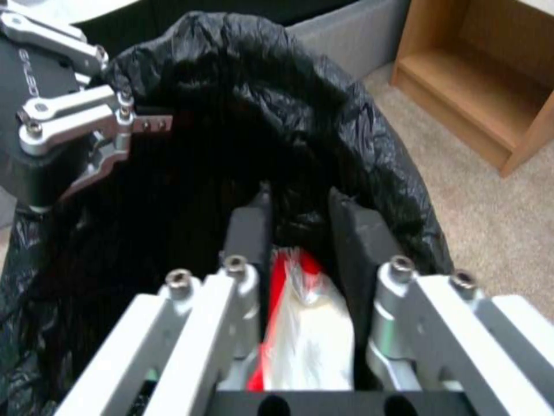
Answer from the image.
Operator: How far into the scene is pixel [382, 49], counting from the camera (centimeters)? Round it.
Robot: 94
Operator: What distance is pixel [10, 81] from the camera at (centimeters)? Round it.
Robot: 14
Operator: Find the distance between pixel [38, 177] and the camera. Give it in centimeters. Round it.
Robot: 13
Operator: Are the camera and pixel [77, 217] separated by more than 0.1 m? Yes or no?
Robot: yes
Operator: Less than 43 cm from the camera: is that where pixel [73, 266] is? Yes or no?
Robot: yes
